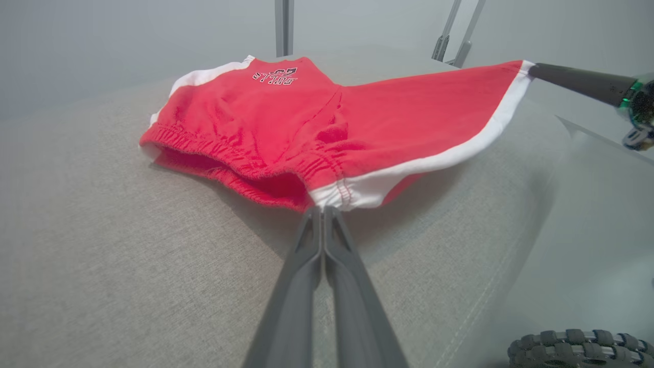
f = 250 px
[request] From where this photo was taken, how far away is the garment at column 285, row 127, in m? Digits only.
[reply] 0.243
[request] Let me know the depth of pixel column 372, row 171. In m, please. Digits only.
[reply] 0.134
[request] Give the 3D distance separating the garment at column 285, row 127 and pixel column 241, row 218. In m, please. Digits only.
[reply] 0.104
